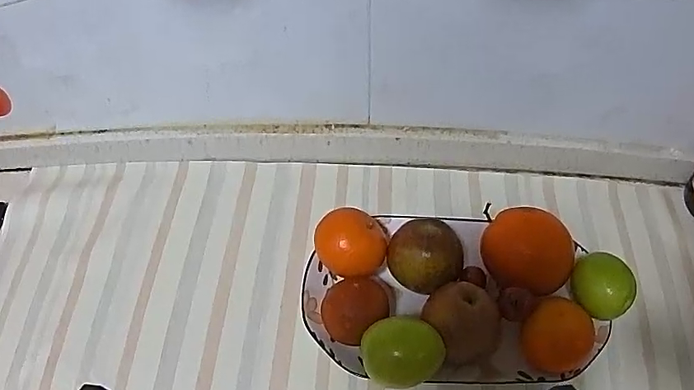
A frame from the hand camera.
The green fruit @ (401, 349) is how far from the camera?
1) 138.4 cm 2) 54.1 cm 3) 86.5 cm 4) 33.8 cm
4
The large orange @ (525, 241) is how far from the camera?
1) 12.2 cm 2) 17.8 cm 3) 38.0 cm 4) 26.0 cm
3
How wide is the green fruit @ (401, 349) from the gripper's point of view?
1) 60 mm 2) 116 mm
1
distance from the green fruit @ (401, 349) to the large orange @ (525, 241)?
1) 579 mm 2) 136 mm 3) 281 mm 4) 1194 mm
2
